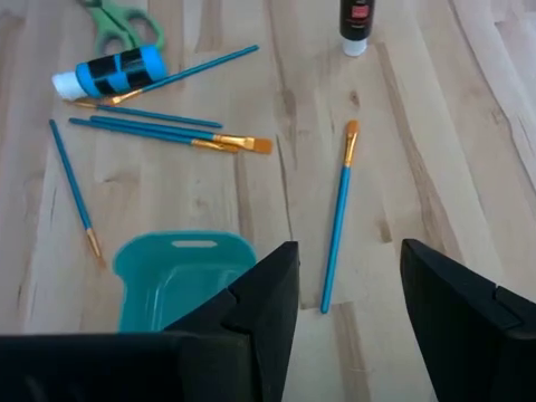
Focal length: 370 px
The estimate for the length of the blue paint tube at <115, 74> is 10.6cm.
